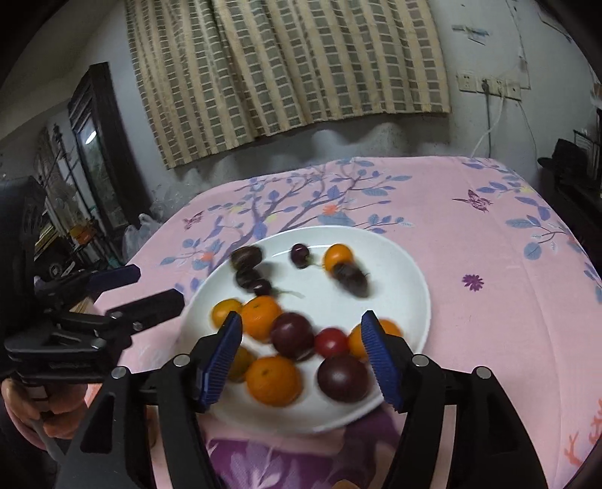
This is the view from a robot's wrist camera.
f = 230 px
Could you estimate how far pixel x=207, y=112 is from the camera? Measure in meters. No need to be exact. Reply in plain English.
From the viewpoint of this photo, pixel x=207, y=112 is 0.79 meters away.

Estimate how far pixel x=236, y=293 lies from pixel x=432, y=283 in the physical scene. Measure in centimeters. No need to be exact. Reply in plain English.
Pixel x=432, y=283 and pixel x=236, y=293 sit about 23 centimeters from each other.

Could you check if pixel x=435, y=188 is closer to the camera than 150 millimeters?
no

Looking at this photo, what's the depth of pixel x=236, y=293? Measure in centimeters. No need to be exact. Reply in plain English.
Pixel x=236, y=293 lies at roughly 28 centimeters from the camera.

